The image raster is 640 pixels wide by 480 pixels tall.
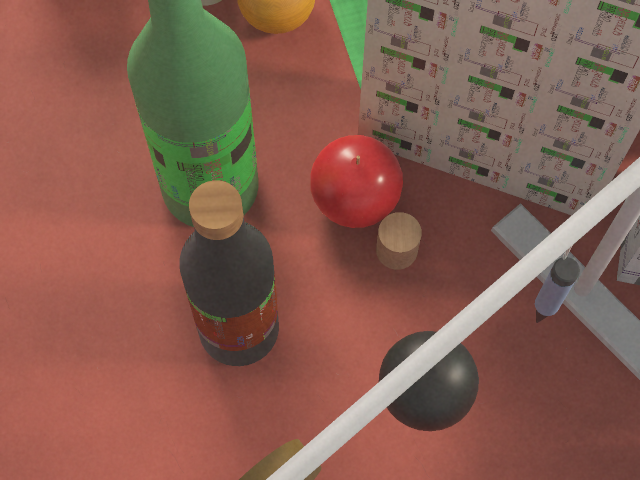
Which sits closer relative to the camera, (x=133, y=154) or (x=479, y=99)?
(x=479, y=99)

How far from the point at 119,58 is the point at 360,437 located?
0.37m

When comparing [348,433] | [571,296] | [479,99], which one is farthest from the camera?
[571,296]

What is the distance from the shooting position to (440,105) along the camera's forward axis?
0.86 metres

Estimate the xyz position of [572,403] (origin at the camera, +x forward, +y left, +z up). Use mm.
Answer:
(885, -184, -119)

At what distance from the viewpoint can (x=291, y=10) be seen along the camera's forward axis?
3.135ft

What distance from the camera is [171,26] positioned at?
70.5 cm

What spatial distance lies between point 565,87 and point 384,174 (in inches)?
6.38

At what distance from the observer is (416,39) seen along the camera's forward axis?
79.4 cm

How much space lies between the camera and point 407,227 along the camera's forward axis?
2.940 feet

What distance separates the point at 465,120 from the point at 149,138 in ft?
0.73

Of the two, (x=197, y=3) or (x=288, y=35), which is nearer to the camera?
(x=197, y=3)

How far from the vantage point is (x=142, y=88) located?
75.9cm

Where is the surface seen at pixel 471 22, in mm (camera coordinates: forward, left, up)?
(753, -94, 134)

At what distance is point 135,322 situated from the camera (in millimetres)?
907

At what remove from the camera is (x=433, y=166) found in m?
0.95

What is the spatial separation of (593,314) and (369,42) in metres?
0.26
